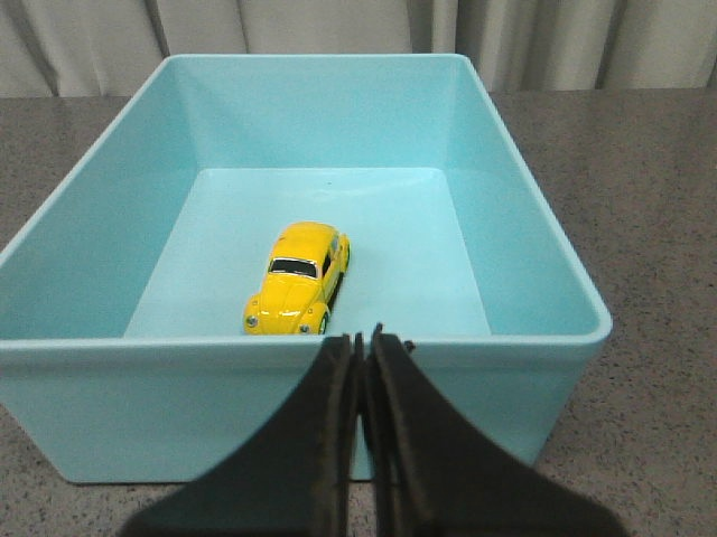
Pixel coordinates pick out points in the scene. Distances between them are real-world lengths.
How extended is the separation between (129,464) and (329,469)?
21.1 centimetres

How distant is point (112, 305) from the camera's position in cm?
31.3

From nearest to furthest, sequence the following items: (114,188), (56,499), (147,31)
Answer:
(56,499) → (114,188) → (147,31)

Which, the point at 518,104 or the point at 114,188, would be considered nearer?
the point at 114,188

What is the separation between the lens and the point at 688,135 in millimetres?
565

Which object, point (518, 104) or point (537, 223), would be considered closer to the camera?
point (537, 223)

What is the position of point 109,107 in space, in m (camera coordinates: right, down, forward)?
(-0.277, -0.150, 0.613)

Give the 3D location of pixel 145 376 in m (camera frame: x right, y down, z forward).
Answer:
(-0.077, 0.048, 0.200)

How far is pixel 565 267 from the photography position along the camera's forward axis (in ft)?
0.761

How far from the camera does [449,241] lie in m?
0.410

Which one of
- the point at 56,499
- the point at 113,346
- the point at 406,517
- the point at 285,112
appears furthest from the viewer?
the point at 285,112

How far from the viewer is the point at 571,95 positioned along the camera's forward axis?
25.55 inches

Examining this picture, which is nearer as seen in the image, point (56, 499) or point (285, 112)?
point (56, 499)

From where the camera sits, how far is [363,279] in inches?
14.71

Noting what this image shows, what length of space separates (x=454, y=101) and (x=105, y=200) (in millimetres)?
282

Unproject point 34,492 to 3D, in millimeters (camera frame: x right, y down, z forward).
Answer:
(-149, 114, 253)

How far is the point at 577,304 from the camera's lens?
0.219m

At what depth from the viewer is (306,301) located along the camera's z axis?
0.316 m

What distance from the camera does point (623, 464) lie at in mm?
266

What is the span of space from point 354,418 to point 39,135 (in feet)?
1.862

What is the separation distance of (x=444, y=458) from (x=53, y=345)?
165mm

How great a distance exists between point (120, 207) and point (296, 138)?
0.188 metres

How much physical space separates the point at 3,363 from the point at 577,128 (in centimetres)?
54.7
